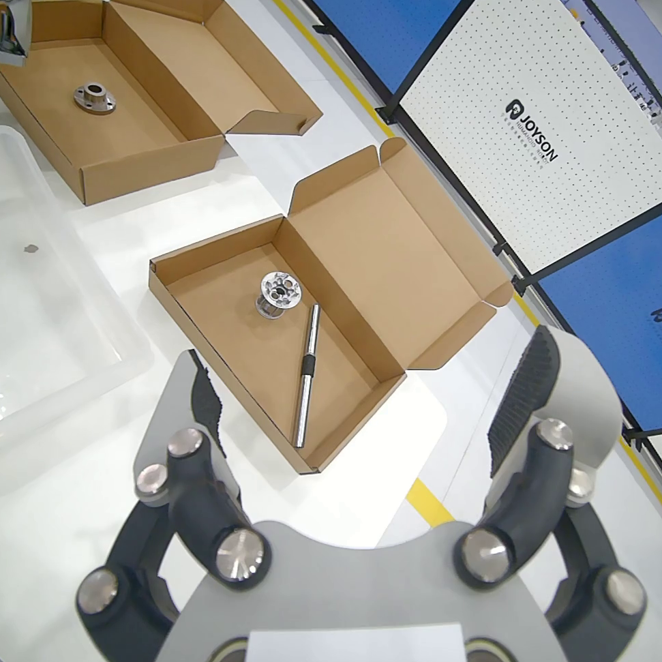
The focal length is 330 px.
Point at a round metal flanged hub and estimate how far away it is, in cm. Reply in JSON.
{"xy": [92, 97], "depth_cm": 43.7}
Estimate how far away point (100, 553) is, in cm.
29.4
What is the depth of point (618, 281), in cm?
175.3
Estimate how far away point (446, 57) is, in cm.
160.0
